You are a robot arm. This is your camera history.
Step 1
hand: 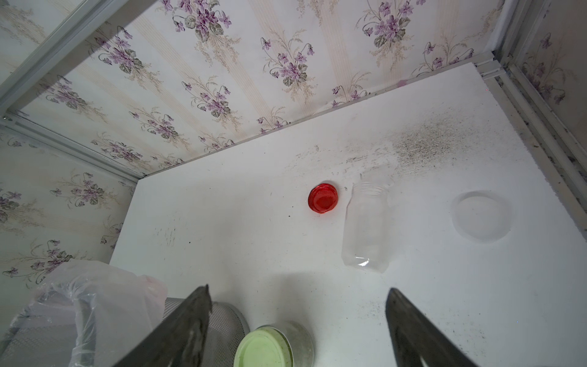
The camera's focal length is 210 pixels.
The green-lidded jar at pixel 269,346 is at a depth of 277 mm.
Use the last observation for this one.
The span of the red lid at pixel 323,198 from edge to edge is 66 mm.
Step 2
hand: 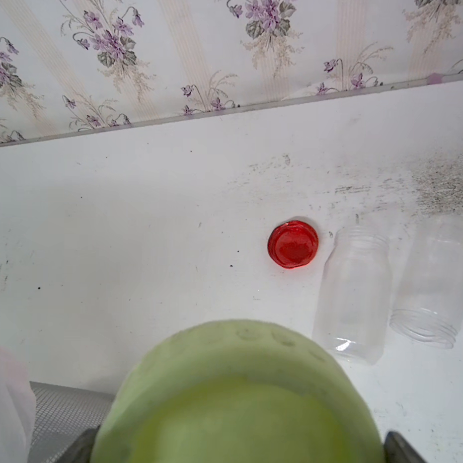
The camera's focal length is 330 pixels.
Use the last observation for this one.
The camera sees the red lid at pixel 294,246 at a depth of 438 mm.
